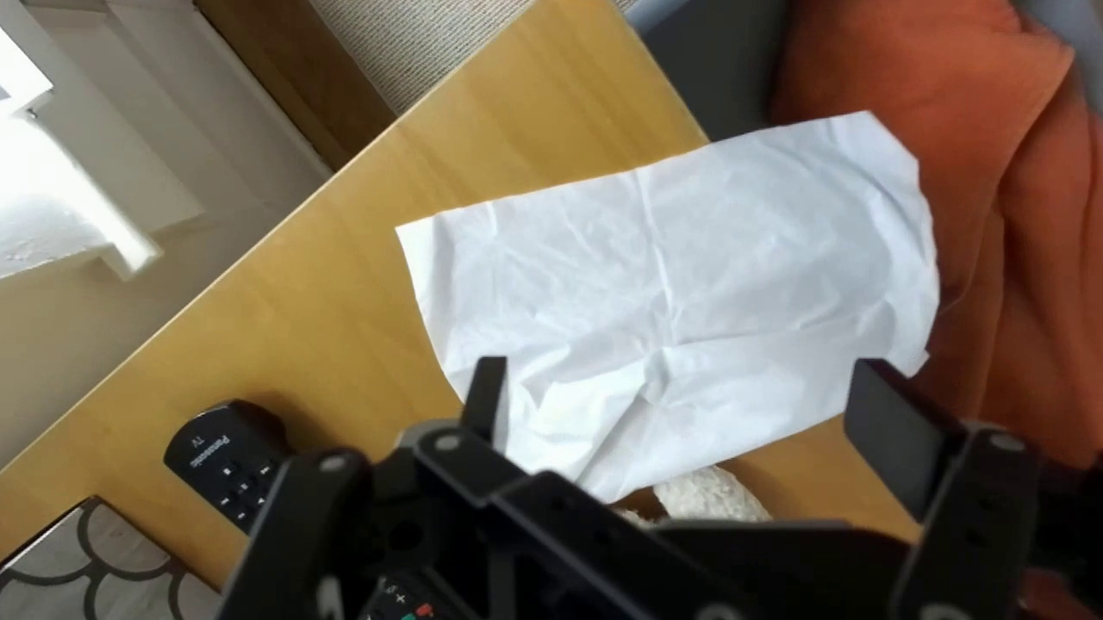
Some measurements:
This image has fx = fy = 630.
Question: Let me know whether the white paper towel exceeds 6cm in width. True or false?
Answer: true

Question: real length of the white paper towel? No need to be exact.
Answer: 20cm

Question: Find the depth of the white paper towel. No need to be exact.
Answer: 25cm

